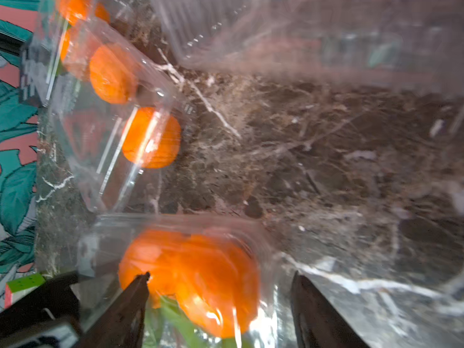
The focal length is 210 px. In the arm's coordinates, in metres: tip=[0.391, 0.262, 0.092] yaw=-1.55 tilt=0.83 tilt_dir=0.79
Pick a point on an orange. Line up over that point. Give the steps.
Orange: pixel (159, 156)
Spot straight below the gripper: (282, 247)
Offset right in the image ≈ -0.096 m
Offset up in the image ≈ 0.066 m
Image right, in the arm's axes = (cos(yaw), sin(yaw)) = (cos(-1.55), sin(-1.55)) = (0.021, -1.000)
Image up, in the arm's axes = (-sin(yaw), cos(yaw)) = (1.000, 0.021)
Move = offset right × image right + offset up × image up = -0.096 × (0.021, -1.000) + 0.066 × (1.000, 0.021) = (0.064, 0.097) m
Target = tip + move = (0.391, 0.262) + (0.064, 0.097) = (0.455, 0.359) m
Length of the move = √(0.064² + 0.097²) = 0.116 m
Already lined up (within 0.02 m)? 0.116 ≥ 0.02, so no
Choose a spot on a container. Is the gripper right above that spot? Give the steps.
Container: pixel (416, 31)
Spot straight below the gripper: (282, 247)
Offset right in the image ≈ 0.080 m
Offset up in the image ≈ 0.122 m
Image right, in the arm's axes = (cos(yaw), sin(yaw)) = (cos(-1.55), sin(-1.55)) = (0.021, -1.000)
Image up, in the arm's axes = (-sin(yaw), cos(yaw)) = (1.000, 0.021)
Move = offset right × image right + offset up × image up = 0.080 × (0.021, -1.000) + 0.122 × (1.000, 0.021) = (0.124, -0.077) m
Target = tip + move = (0.391, 0.262) + (0.124, -0.077) = (0.515, 0.185) m
Length of the move = √(0.124² + (-0.077)²) = 0.146 m
Lined up (within 0.02 m)? 0.146 ≥ 0.02, so no
